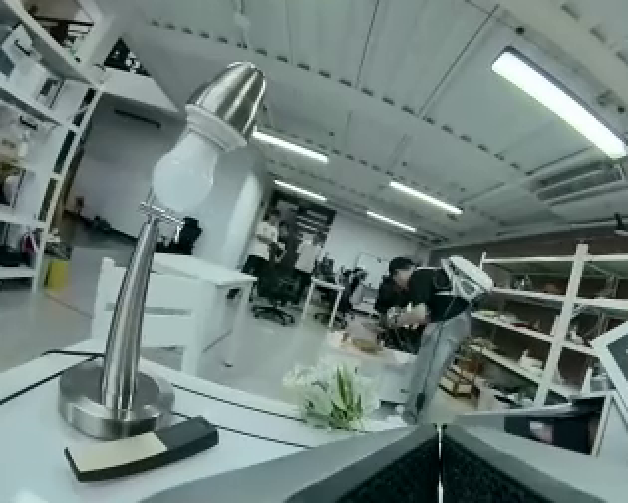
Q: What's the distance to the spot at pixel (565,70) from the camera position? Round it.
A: 57 in
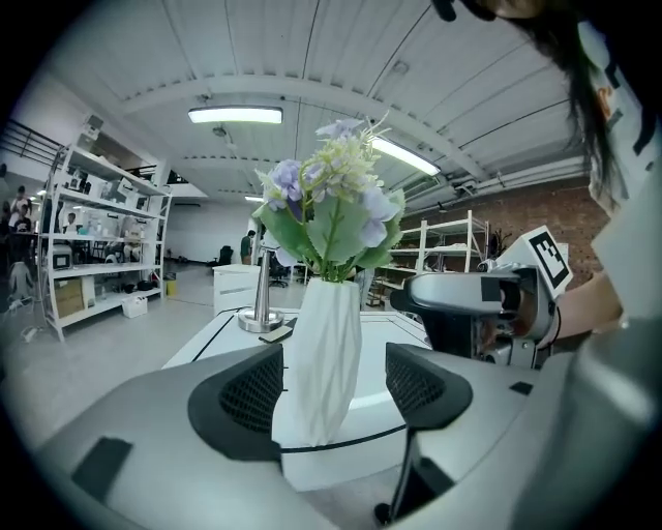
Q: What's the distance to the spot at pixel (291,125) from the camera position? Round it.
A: 69 in
